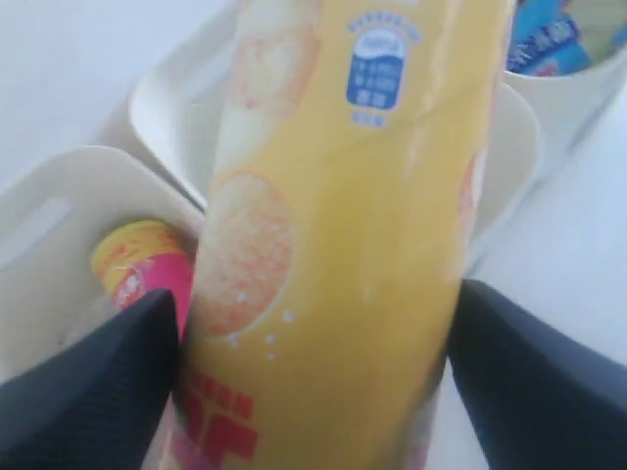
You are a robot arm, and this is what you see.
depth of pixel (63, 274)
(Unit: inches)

15.4 inches.

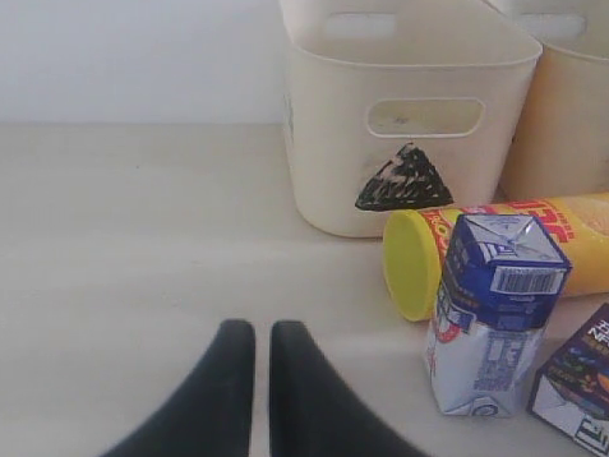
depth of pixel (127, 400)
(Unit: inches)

14.2 inches.

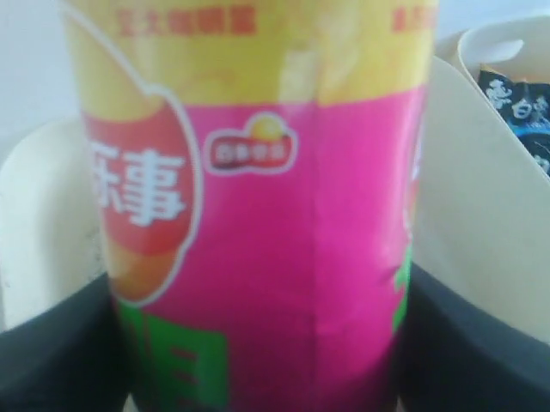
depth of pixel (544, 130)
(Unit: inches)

14.4 inches.

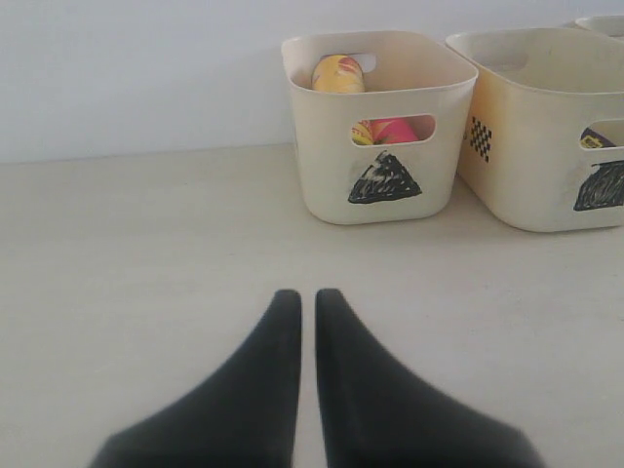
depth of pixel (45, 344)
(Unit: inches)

14.8 inches.

